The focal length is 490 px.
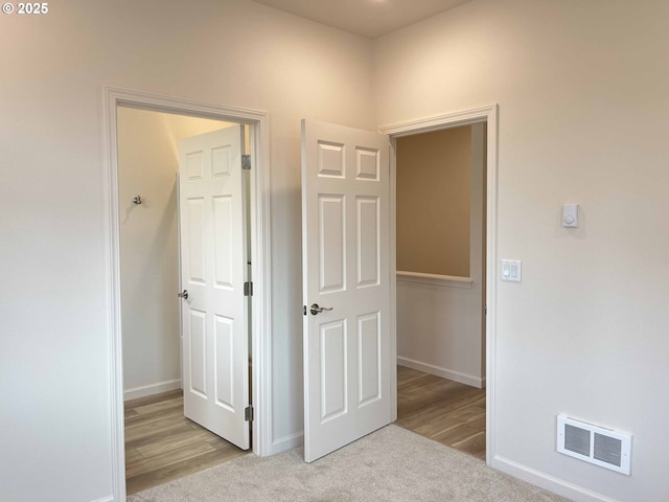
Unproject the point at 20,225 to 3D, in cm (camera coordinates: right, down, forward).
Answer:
(-141, -12, 222)

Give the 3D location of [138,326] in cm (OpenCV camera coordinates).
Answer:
(-167, 64, 420)

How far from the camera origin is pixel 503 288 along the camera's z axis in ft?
9.46

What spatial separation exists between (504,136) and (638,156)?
2.36ft

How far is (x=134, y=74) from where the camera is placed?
253 centimetres

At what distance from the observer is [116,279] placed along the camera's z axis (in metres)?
2.49

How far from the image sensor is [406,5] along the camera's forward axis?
304 cm

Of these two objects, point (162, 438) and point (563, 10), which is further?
point (162, 438)

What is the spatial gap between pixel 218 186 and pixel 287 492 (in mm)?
1918

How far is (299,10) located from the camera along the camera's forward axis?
3.11m

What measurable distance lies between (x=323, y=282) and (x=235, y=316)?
2.09ft

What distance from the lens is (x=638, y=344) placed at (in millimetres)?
2367

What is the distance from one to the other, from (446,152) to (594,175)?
3.81 m

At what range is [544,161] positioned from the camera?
105 inches

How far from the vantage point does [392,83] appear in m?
3.50

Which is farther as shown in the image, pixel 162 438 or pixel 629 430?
pixel 162 438

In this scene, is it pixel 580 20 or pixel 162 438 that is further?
pixel 162 438

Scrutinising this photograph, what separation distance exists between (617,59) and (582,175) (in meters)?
0.57

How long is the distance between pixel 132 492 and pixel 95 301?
3.65 ft

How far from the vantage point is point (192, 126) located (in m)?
4.36

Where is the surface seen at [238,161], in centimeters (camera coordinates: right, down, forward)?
(-61, -57, 315)
